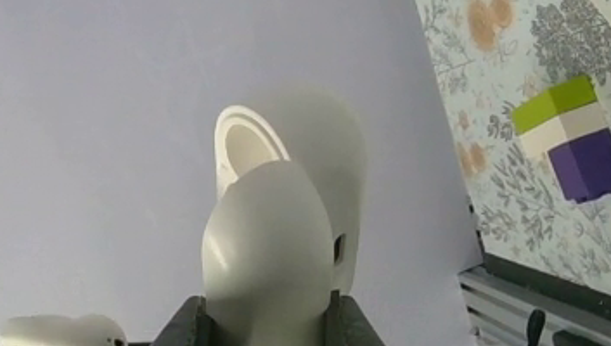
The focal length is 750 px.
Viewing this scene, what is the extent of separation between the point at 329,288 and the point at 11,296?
28.79 inches

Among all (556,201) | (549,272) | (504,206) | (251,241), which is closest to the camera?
(251,241)

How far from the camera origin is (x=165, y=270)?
81.3 cm

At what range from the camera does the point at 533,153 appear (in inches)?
22.20

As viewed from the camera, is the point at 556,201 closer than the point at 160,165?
Yes

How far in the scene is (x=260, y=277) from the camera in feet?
0.397

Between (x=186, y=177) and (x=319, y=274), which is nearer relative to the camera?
(x=319, y=274)

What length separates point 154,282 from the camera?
812mm

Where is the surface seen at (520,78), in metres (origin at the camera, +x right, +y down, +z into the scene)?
(0.171, -0.075, 0.612)

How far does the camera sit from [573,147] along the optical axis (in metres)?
0.514

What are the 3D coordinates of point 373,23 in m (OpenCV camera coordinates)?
(0.073, -0.165, 0.844)

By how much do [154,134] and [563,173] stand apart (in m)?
0.437

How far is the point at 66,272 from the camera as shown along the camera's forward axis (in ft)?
2.594

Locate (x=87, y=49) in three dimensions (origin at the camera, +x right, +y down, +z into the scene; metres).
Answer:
(-0.228, -0.128, 0.780)

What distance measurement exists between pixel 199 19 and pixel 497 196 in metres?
0.358

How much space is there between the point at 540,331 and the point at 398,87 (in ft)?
1.023

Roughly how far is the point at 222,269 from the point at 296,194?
0.017 meters

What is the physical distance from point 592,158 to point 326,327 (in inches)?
16.93

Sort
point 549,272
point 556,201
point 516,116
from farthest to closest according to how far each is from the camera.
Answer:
point 549,272, point 556,201, point 516,116

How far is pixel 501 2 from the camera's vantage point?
0.602 meters

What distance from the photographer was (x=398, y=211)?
86.6cm

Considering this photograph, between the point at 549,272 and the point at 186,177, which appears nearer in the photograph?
the point at 549,272

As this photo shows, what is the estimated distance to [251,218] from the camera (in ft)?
0.392
